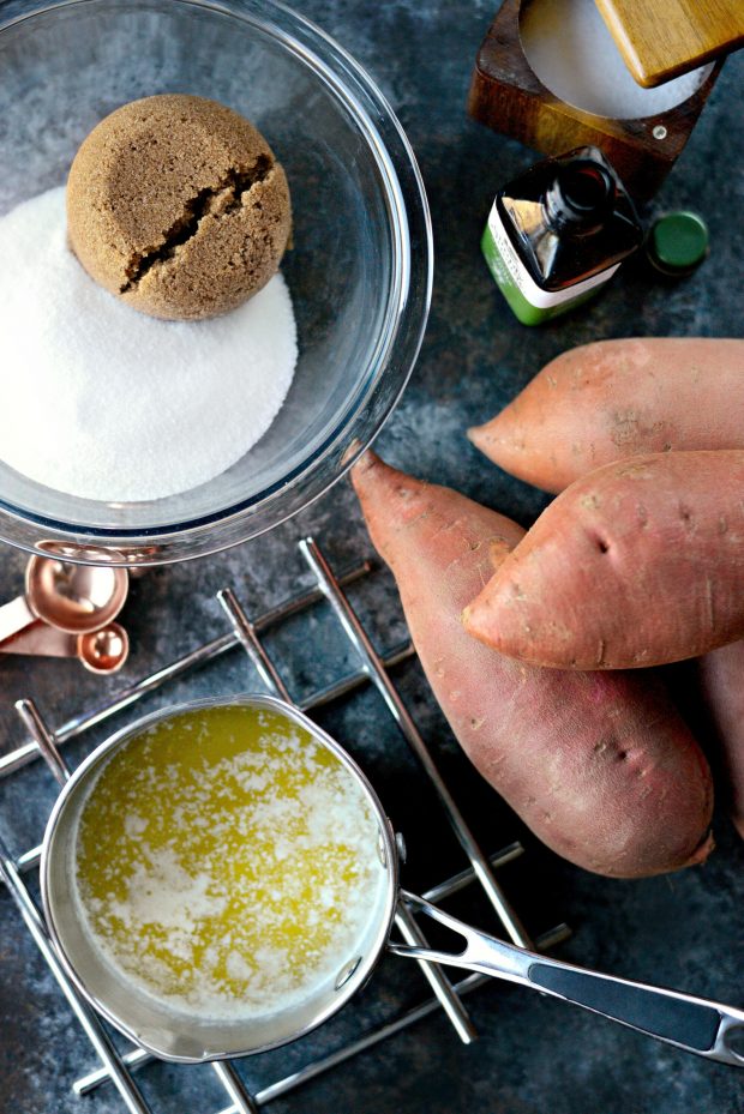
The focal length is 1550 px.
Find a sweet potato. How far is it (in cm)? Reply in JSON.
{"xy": [540, 716], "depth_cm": 54.9}
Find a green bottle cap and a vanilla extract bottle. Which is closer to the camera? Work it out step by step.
Green bottle cap: pixel (678, 242), depth ≈ 60.9 cm
Vanilla extract bottle: pixel (559, 234), depth ≈ 54.1 cm
Depths: 54.1 < 60.9
Answer: vanilla extract bottle
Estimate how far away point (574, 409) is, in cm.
56.3
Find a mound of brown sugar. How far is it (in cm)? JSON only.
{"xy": [178, 208], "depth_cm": 54.2}
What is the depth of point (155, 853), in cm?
57.5
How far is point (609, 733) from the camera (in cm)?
55.1
